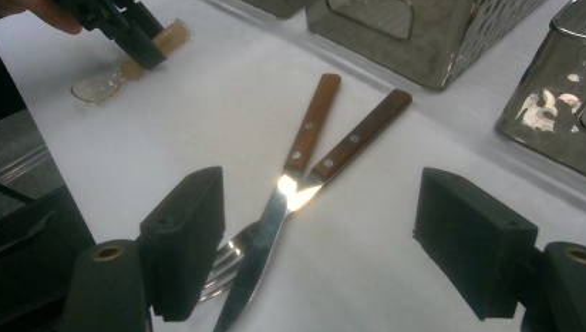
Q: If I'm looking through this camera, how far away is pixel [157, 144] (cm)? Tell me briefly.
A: The image puts pixel [157, 144] at a depth of 23.9 centimeters.
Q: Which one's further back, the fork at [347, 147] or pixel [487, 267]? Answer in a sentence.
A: Comparing pixel [487, 267] and the fork at [347, 147], the more distant object is the fork at [347, 147].
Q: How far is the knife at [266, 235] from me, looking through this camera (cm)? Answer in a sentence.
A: From the lens, the knife at [266, 235] is about 17.7 centimeters away.
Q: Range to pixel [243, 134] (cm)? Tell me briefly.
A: From the lens, pixel [243, 134] is about 23.6 centimeters away.
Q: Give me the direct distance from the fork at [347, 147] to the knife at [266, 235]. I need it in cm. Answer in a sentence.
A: The Euclidean distance from the fork at [347, 147] to the knife at [266, 235] measures 7.9 centimeters.
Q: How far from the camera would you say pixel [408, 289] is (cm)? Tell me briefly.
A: Pixel [408, 289] appears at a camera distance of 16.0 centimeters.
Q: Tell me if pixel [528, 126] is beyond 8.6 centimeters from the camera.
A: Yes.
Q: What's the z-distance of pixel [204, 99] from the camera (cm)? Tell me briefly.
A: From the lens, pixel [204, 99] is about 26.5 centimeters away.
